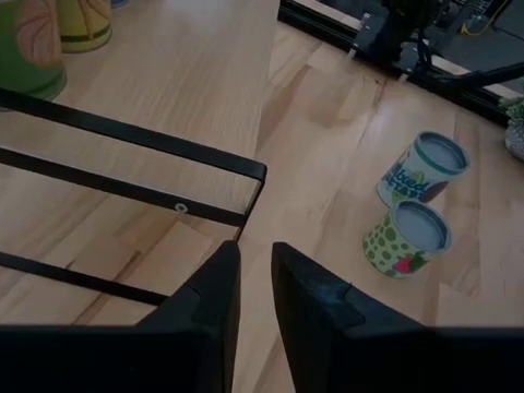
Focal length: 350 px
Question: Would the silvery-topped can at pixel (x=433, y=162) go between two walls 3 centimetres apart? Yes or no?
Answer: no

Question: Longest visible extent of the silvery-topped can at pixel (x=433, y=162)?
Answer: 10 centimetres

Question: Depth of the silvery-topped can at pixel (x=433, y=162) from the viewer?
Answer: 38 centimetres

